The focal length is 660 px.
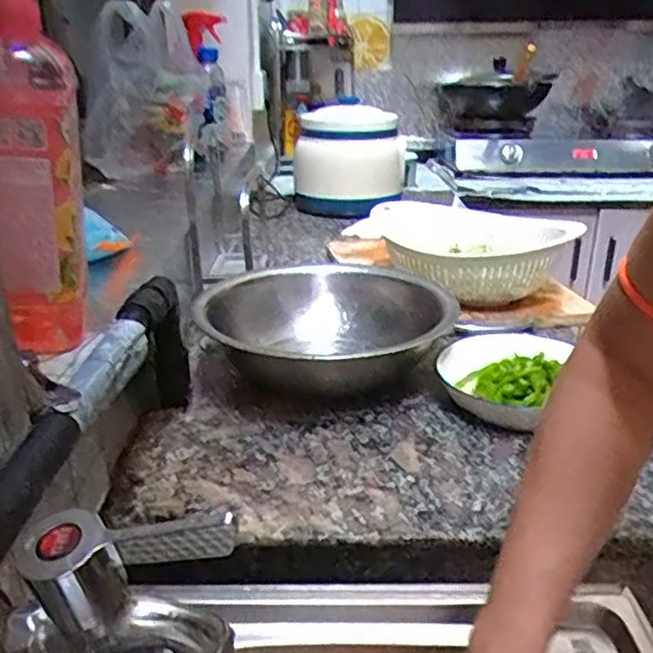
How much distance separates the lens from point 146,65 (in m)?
1.000

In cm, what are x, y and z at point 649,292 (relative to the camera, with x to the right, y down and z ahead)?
(17.7, -1.9, 36.3)

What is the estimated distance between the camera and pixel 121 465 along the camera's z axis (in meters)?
0.561

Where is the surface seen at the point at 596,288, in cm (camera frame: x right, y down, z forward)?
(68.2, -9.7, 167.0)

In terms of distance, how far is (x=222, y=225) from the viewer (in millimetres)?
1051

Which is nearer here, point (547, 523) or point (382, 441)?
point (547, 523)

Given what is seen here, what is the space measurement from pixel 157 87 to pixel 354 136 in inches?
18.05

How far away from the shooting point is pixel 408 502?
518mm

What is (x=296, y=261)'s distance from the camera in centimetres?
115.4

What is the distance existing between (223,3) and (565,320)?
93.7 centimetres

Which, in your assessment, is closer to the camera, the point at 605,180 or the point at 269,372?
the point at 269,372

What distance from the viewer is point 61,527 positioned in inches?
8.76

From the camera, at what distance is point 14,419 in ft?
1.199

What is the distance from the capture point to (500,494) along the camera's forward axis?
0.529 meters

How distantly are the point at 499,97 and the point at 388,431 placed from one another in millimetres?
1456

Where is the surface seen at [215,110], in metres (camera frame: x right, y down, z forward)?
(-0.201, -0.392, 1.198)

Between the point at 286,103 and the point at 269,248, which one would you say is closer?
the point at 269,248

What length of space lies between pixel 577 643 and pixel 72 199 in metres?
0.454

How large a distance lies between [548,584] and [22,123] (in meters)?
0.417

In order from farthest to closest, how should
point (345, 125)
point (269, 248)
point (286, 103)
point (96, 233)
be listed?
point (286, 103), point (345, 125), point (269, 248), point (96, 233)

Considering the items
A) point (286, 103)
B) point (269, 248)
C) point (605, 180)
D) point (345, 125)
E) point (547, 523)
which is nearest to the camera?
point (547, 523)

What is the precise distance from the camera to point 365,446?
59.2 cm

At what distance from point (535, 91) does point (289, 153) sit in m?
0.683
